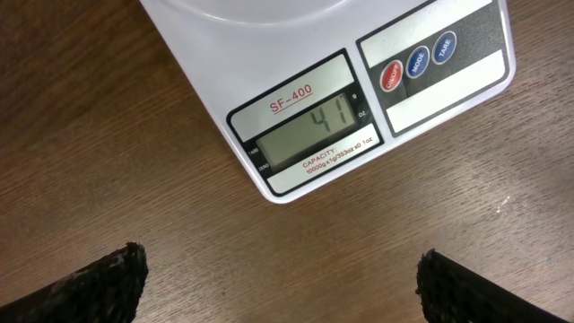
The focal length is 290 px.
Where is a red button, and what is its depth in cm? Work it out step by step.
Pixel: (391, 75)
Edge pixels: (383, 90), (400, 61)
Size in pixels = √((400 - 383)² + (90 - 61)²) = 34 px
Actual size ≈ 1.6 cm
Distance from the camera = focal length × actual size / size in pixels = 290 × 1.6 / 34 = 13.6 cm
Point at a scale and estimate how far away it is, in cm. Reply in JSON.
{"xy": [327, 77], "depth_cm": 14.5}
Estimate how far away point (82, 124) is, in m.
0.17
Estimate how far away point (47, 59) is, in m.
0.16
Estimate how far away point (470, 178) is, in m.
0.19
